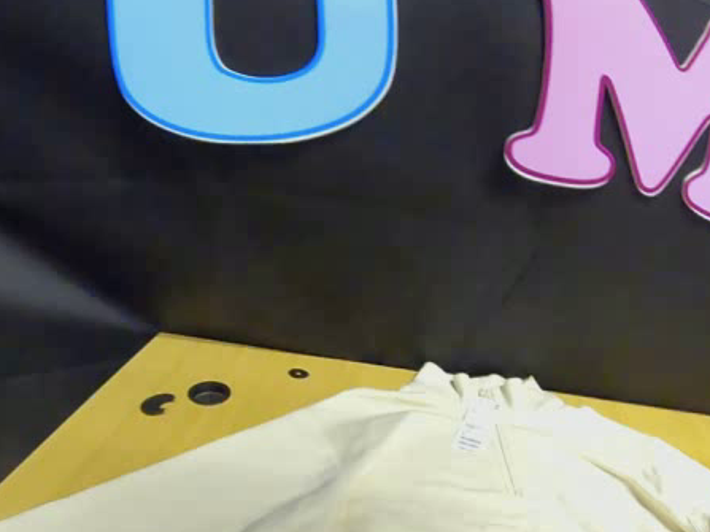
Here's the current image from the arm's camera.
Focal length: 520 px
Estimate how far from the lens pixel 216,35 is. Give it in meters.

Around 0.457 m.

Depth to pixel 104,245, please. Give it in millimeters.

It's 626 mm away.

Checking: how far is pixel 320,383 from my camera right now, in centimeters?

65.1 cm, roughly.

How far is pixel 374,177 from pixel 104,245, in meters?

Straight line: 0.373 m.

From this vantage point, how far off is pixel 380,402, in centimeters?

Roughly 60.5 cm.

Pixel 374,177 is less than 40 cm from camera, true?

no

